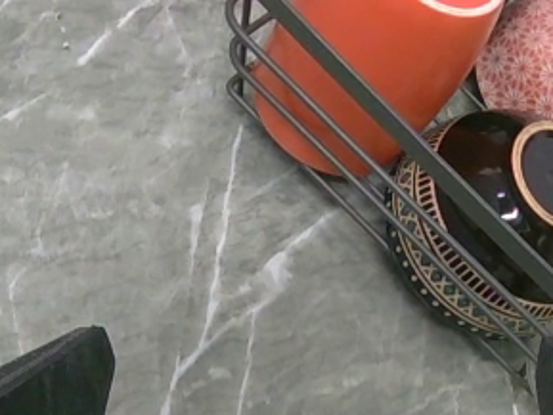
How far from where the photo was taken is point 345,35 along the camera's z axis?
281 millimetres

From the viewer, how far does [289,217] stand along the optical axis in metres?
0.360

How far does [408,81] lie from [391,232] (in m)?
0.090

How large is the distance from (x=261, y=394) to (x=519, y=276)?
4.76 inches

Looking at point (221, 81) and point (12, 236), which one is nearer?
point (12, 236)

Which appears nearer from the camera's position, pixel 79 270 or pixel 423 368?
pixel 79 270

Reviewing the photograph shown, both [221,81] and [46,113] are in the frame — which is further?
[221,81]

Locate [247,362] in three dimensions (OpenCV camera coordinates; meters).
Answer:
(-0.012, 0.067, 0.324)

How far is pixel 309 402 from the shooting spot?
1.064 ft

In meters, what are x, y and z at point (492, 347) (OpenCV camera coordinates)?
(0.108, 0.070, 0.362)

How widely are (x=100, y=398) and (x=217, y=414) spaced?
0.561ft

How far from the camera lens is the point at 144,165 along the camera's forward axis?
1.144ft

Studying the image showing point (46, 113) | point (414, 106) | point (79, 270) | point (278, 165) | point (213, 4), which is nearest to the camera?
point (414, 106)

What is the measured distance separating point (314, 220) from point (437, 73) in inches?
4.19

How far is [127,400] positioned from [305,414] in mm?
76

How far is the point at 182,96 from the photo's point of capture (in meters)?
0.370

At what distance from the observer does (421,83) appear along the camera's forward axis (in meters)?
0.287

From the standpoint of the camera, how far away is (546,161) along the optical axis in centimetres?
31.0

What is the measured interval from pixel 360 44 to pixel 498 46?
5.63 inches

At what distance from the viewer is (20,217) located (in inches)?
12.68

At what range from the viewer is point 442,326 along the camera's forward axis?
0.360m

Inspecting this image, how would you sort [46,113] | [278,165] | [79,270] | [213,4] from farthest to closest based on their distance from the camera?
[213,4], [278,165], [46,113], [79,270]

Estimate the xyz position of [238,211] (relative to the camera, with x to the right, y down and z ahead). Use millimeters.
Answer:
(-17, 2, 353)
